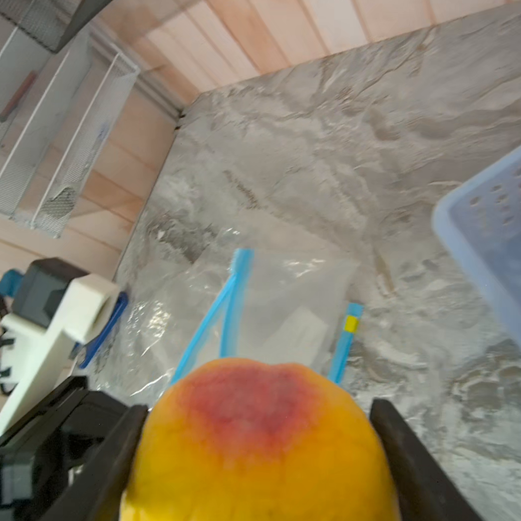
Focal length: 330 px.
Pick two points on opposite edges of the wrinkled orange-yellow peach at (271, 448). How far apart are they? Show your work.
True size ≈ 5.6 cm
Endpoints: (137, 448), (382, 448)
Size in the image = 382 − 137 = 245 px
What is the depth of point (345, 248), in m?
0.358
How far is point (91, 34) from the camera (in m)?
0.606
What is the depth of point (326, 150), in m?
0.430
